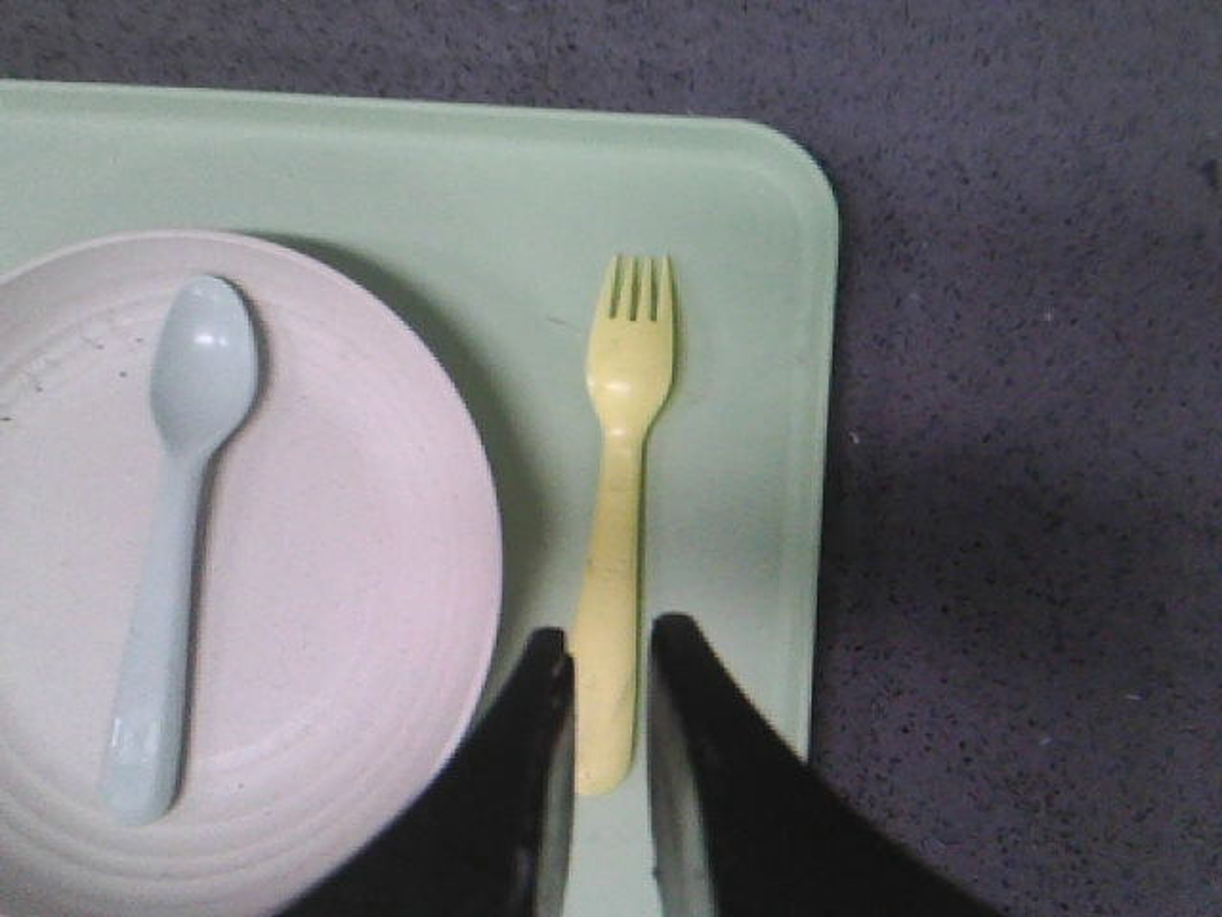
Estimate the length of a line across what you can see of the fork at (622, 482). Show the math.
Actual span: about 15.8 cm
Opposite edges: (606, 791), (635, 259)
Apparent span = sqrt((635 - 606)^2 + (791 - 259)^2) = 533 px
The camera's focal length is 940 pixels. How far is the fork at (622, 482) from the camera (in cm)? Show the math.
Distance = focal length * actual span / apparent span = 940 * 15.8 / 533 = 27.9 cm
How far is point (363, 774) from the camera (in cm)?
26.5
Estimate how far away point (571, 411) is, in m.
0.288
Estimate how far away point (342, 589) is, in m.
0.279
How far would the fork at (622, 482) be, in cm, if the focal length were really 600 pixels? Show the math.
Distance = focal length * actual span / apparent span = 600 * 15.8 / 533 = 17.8 cm
